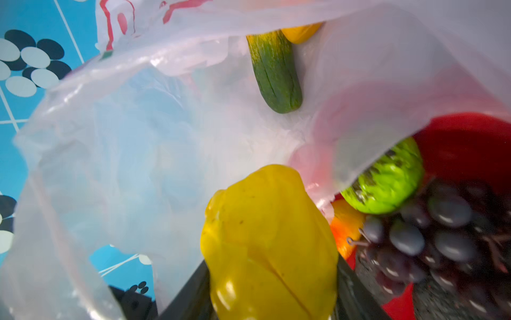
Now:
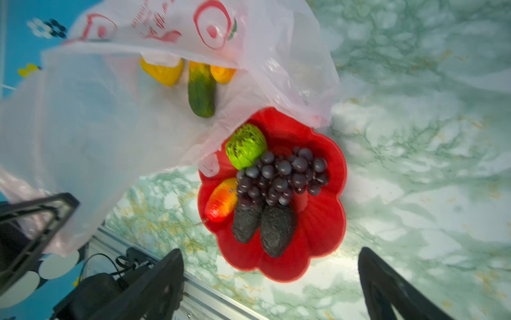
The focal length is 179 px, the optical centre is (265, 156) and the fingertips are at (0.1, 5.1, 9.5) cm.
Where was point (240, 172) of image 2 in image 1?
[374, 228]
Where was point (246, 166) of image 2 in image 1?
[383, 215]
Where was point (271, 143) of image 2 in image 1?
[427, 143]
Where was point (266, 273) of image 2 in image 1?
out of view
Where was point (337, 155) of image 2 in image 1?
out of view
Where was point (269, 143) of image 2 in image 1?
[424, 149]
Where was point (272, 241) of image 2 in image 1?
out of view
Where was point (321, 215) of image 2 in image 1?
out of view
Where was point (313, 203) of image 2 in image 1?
out of view
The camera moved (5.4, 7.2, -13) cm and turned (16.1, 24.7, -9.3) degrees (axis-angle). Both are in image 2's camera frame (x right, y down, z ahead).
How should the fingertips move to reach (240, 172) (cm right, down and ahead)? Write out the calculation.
Same point in image 1: (374, 228)
Lens distortion: small
Without the rotation = (374, 228) rotated by (-16.1, -24.7, 9.3) degrees = (279, 291)
Shift in y = 291 - 172 = 119 px
Pixels from centre = 291 - 156 = 135 px
Depth = (focal length * move down - pixels from centre * move ahead) / shift = (179 * 7.2 - 135 * (-13)) / 119 = (1288.8 - (-1755)) / 119 = 3043.8 / 119 = 25.6 cm
Right of the camera ~ -3.5 cm
Down from the camera ~ 2.1 cm
From the fingertips = (right, down, depth) - fingertips = (-3.5, 2.1, 25.6) - (0.1, 5.1, 9.5) = (-3.6, -3.0, 16.1) cm
Would the fingertips close on that exact spot? no
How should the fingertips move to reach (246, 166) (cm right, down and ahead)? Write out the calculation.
Same point in image 1: (383, 215)
Lens distortion: small
Without the rotation = (383, 215) rotated by (-16.1, -24.7, 9.3) degrees = (287, 276)
Shift in y = 276 - 166 = 110 px
Pixels from centre = 276 - 156 = 120 px
Depth = (focal length * move down - pixels from centre * move ahead) / shift = (179 * 7.2 - 120 * (-13)) / 110 = (1288.8 - (-1560)) / 110 = 2848.8 / 110 = 25.9 cm
Right of the camera ~ -2.7 cm
Down from the camera ~ 1.3 cm
From the fingertips = (right, down, depth) - fingertips = (-2.7, 1.3, 25.9) - (0.1, 5.1, 9.5) = (-2.8, -3.8, 16.4) cm
Would the fingertips close on that exact spot? no
